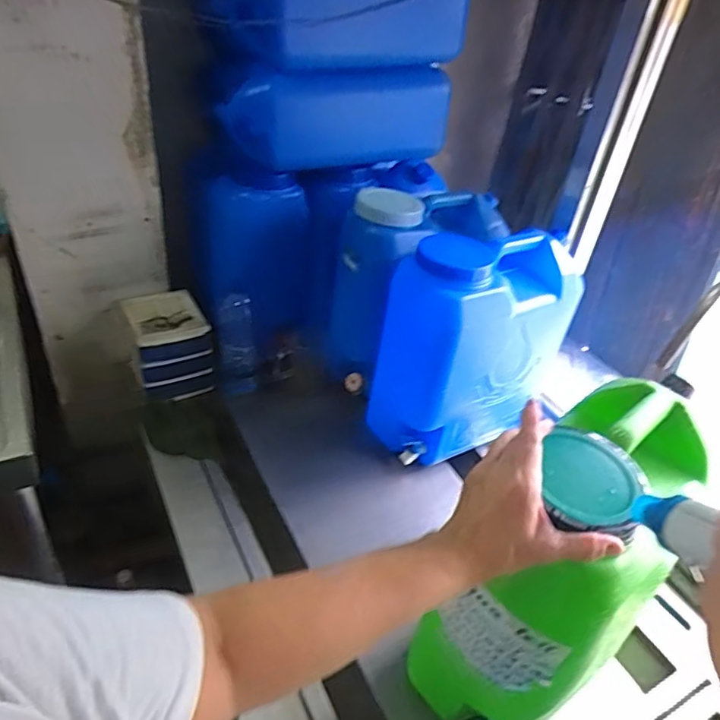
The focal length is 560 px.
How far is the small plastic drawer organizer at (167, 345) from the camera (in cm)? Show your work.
Opposite edges: (160, 293), (182, 400)
Actual size ≈ 22.7 cm
Size in the image = √((182 - 160)² + (400 - 293)²) = 109 px
Depth = focal length · actual size / size in the image = 560 · 22.7 / 109 = 116.6 cm
